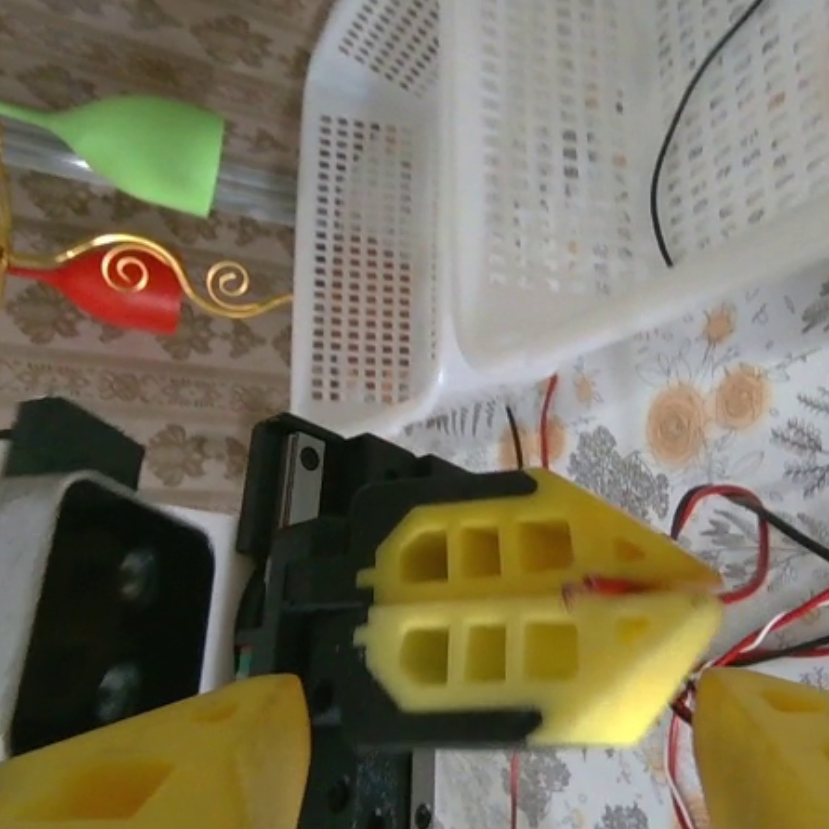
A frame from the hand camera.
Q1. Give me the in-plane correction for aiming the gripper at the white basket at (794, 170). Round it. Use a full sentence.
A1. In the plane normal to the approach direction, the tool must move to align with the white basket at (794, 170) by 5 in to the right and 2 in up.

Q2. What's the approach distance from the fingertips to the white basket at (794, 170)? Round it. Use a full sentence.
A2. The forward distance from the fingertips along the gripper's pointing direction to the white basket at (794, 170) is 10 in.

